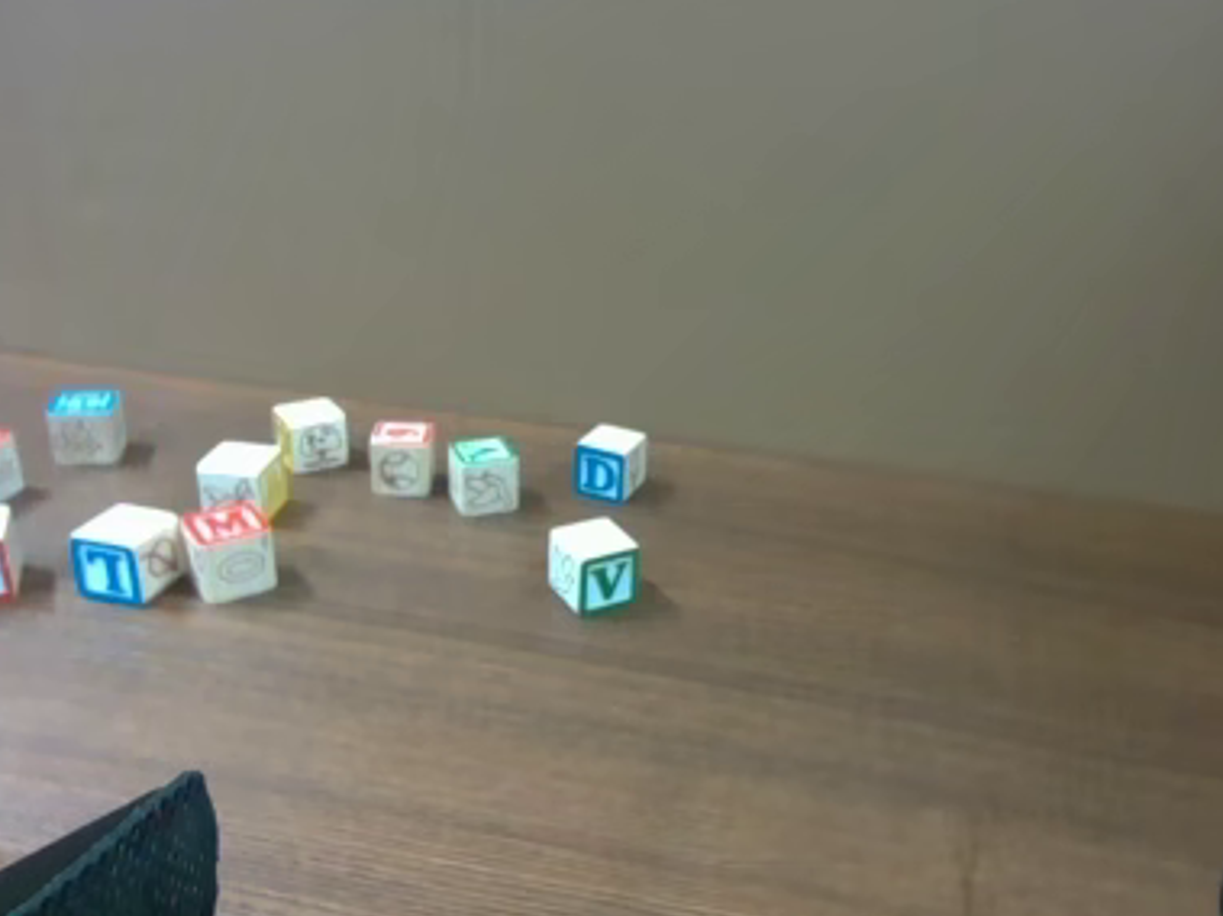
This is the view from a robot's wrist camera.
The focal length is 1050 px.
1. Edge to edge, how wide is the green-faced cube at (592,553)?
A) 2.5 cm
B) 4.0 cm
B
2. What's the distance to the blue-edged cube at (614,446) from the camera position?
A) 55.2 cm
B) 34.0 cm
A
